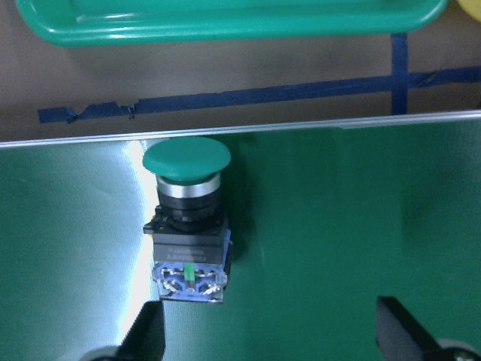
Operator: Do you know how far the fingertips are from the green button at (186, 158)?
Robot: 77 mm
